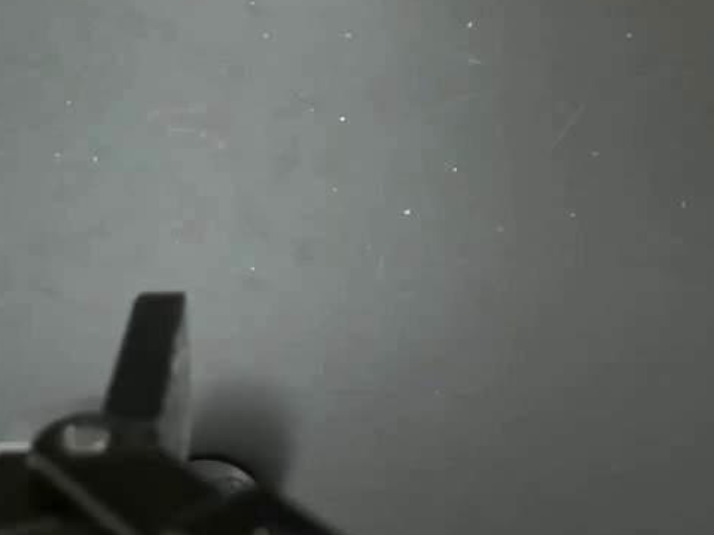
Measured point to point, the surface at <628, 513> and the surface at <222, 110> are 31.2 centimeters apart.
Measured point to point, the surface at <179, 180> and the surface at <278, 12> are 9.6 centimeters apart.
Measured point to point, the surface at <359, 317> and the surface at <142, 440> are 43.7 centimeters apart.
For the surface at <204, 498> versus the surface at <179, 180>, closer to the camera is the surface at <204, 498>.
The range from the camera to the surface at <222, 110> is 50.4 centimeters.
